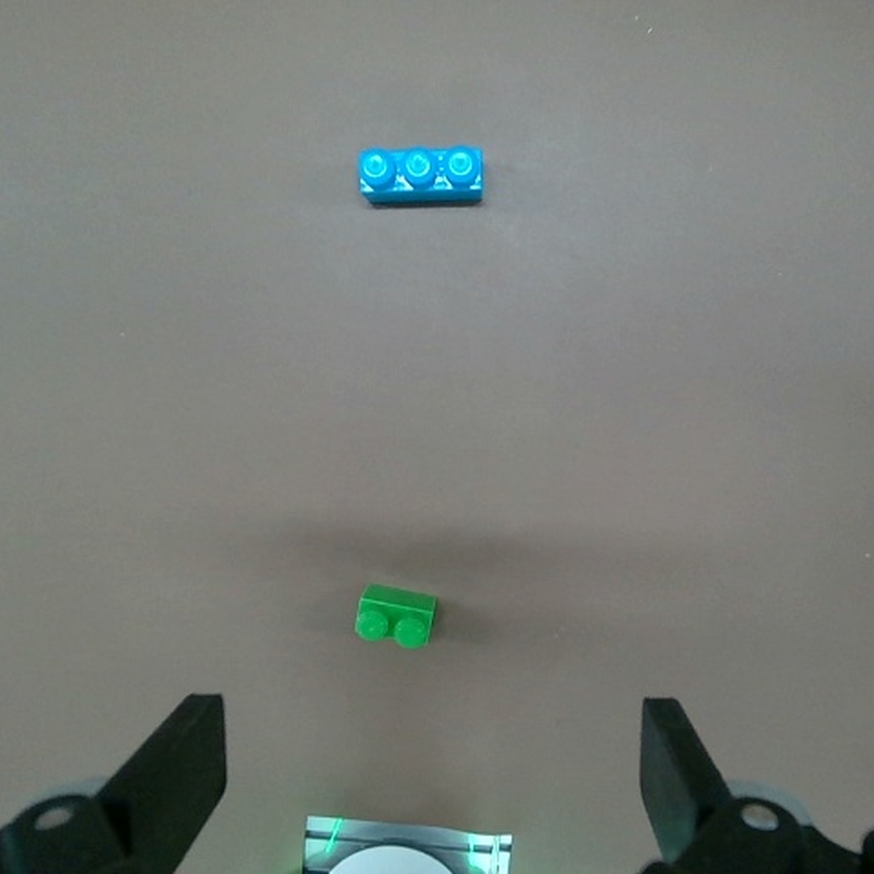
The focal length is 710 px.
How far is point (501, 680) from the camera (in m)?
0.640
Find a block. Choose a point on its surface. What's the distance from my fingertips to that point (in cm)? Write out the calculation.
Where the fingertips would meet: at (436, 711), depth ≈ 16.4 cm
Block: at (416, 173), depth ≈ 52.9 cm
Forward = object depth − fingertip depth = 52.9 − 16.4 = 36.5 cm
Right of the fingertips ≈ -3.8 cm
Down from the fingertips ≈ -26.6 cm
Distance = √(forward² + right² + down²) = √(36.5² + (-3.8)² + (-26.6)²) = 45.3 cm
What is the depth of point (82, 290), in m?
0.591
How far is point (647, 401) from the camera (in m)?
0.603
